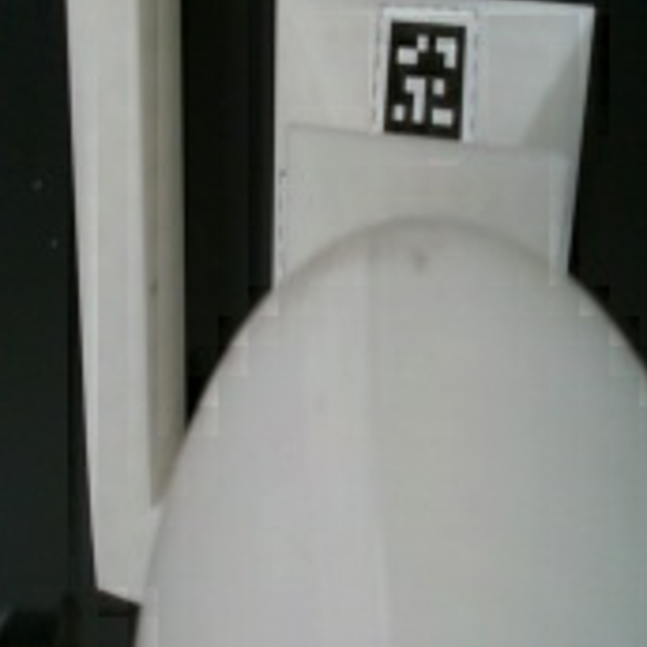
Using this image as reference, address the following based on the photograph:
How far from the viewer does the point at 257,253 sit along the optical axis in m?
0.193

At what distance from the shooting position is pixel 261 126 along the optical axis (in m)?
0.185

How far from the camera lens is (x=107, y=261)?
0.555 feet

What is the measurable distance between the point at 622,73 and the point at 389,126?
6.4cm

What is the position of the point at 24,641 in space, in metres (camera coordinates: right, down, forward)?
(-0.038, 0.023, 0.076)

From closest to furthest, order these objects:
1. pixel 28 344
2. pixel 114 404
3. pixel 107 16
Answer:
1. pixel 107 16
2. pixel 114 404
3. pixel 28 344

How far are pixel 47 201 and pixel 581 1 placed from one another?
17.0 centimetres

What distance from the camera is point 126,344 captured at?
0.173m

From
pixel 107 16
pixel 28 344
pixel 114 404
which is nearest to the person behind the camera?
pixel 107 16

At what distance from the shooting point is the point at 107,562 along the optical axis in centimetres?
18.7

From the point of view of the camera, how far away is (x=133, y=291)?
17.0cm

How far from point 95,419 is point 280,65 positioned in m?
0.082

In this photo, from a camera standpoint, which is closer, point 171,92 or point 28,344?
point 171,92

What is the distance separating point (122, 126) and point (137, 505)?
65 millimetres

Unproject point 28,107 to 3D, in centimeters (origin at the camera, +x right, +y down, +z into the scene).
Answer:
(-9.8, -4.0, 19.7)

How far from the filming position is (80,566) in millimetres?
225

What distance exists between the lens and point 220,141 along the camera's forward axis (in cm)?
18.8

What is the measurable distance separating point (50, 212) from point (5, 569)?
8.7cm

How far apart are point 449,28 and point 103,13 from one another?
3.71 inches

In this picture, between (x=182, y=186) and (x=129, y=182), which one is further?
(x=182, y=186)

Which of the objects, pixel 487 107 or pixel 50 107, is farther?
pixel 50 107

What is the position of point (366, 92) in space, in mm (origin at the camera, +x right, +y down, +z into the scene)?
(13, -38, 175)

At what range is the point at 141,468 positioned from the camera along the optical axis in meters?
0.180
